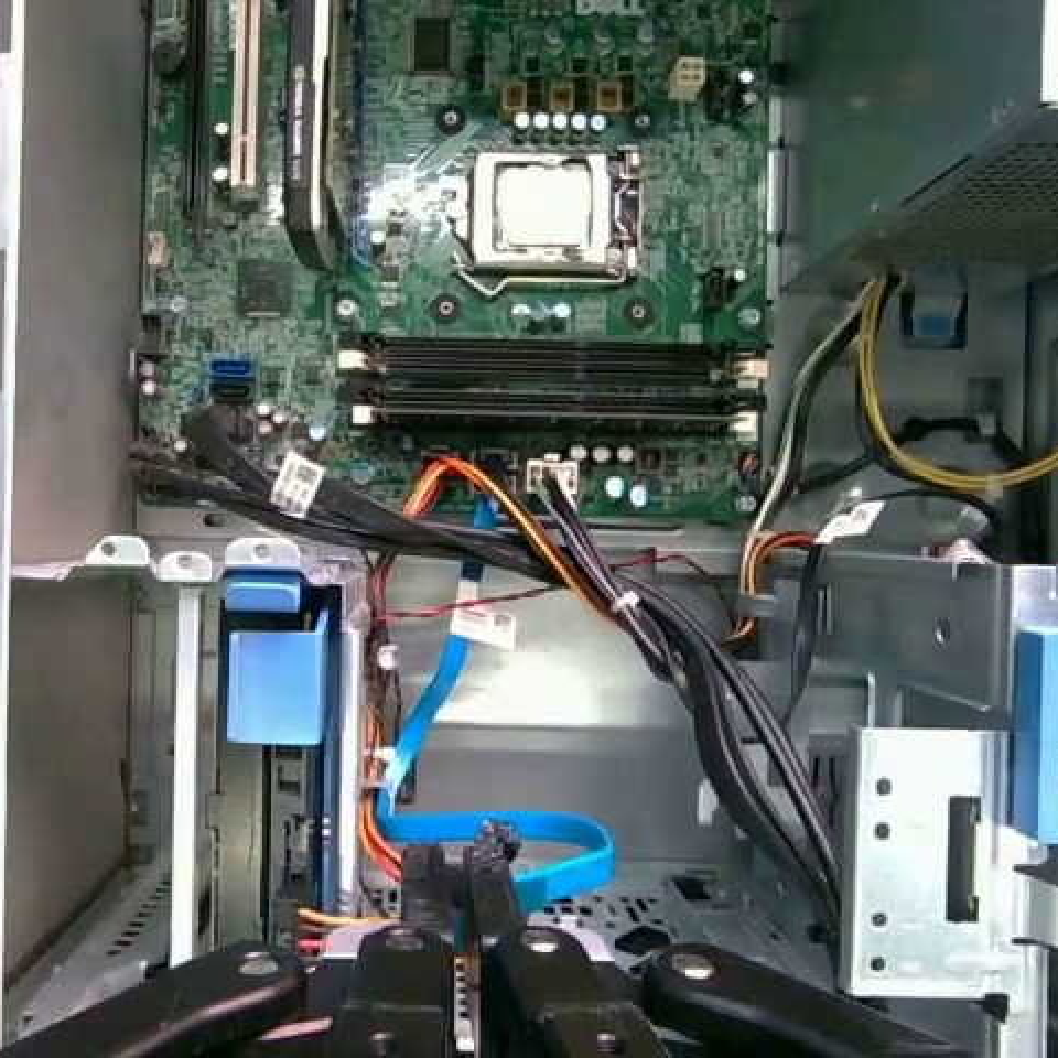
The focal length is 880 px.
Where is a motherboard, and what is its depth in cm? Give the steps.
Pixel: (450, 225)
Endpoints: (146, 251), (765, 261)
Size in pixels = √((765 - 146)² + (261 - 251)²) = 619 px
Real size ≈ 24.1 cm
Distance from the camera = focal length · real size / size in pixels = 880 · 24.1 / 619 = 34.3 cm
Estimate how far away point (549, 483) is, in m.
0.310
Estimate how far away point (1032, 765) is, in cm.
18.7
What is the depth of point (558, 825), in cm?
23.8
